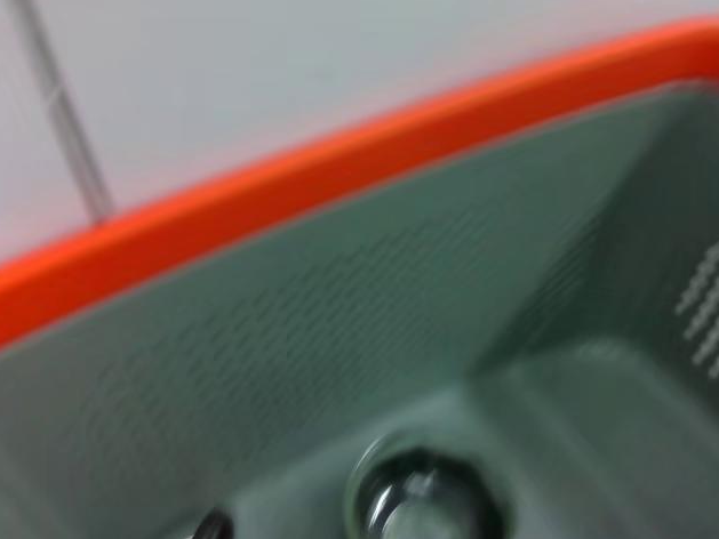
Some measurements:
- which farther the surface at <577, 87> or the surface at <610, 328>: The surface at <610, 328>
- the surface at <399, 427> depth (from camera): 37.9 cm
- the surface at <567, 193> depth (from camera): 30.9 cm
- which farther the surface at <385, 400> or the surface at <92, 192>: The surface at <385, 400>
